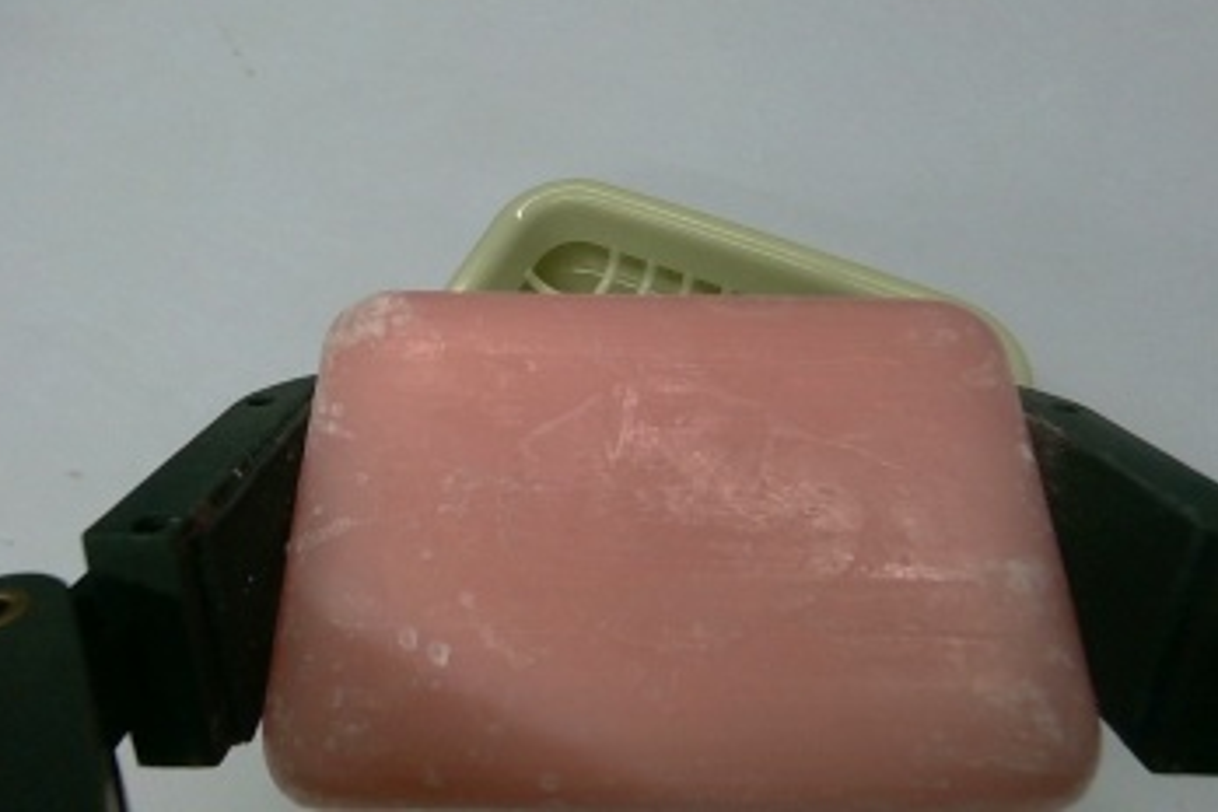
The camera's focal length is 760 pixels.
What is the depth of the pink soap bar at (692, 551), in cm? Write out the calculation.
Real size ≈ 7.1 cm
Edges: (292, 551), (1055, 551)
Size in pixels = 1055 − 292 = 763 px
Distance = focal length × real size / size in pixels = 760 × 7.1 / 763 = 7.1 cm
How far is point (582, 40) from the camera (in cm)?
25.6
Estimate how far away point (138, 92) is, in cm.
27.6
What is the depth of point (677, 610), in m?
0.066
